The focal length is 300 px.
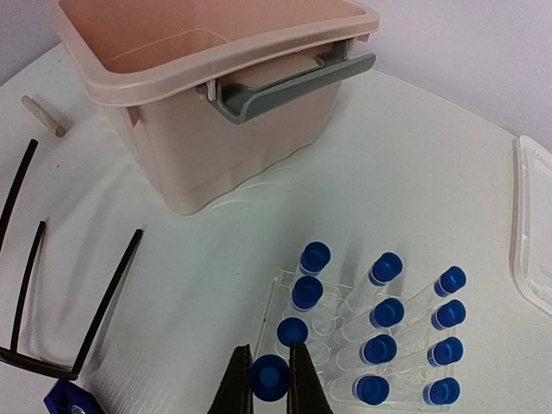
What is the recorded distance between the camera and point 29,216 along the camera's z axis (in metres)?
0.227

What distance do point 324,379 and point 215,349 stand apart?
3.05 inches

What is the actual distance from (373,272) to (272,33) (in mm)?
135

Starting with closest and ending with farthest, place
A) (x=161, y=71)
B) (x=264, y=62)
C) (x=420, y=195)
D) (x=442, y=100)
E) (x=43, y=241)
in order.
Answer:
(x=161, y=71) < (x=264, y=62) < (x=43, y=241) < (x=420, y=195) < (x=442, y=100)

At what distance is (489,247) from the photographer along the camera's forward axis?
243 mm

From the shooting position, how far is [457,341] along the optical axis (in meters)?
0.110

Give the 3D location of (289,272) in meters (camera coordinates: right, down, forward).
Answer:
(0.015, 0.050, 0.220)

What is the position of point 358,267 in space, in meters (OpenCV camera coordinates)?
(0.071, 0.048, 0.226)

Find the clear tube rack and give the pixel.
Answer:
[341, 341]

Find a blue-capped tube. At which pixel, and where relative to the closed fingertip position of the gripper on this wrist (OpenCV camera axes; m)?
(269, 377), offset (0.001, -0.003, -0.017)

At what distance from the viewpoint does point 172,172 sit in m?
0.182

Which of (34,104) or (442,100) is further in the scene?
(442,100)

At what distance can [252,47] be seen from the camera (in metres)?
0.130

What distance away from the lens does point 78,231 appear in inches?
8.82

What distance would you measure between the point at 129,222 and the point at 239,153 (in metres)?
0.112

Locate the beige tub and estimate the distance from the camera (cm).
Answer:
(241, 146), 20.6 cm

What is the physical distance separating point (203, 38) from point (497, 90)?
18.44 inches

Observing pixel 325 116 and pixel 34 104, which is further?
pixel 34 104

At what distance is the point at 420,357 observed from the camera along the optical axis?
184 mm

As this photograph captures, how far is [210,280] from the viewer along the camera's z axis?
212mm
